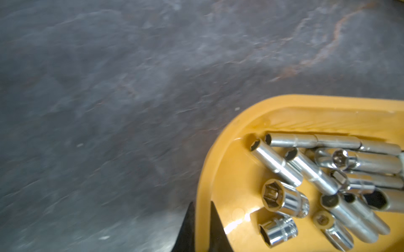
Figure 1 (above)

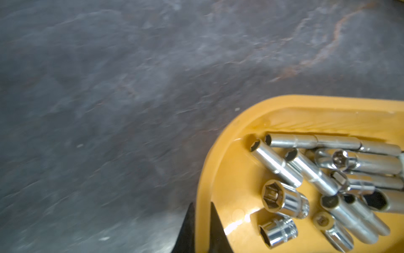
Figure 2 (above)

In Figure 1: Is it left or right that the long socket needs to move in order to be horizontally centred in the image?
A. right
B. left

B

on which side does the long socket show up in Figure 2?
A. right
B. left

A

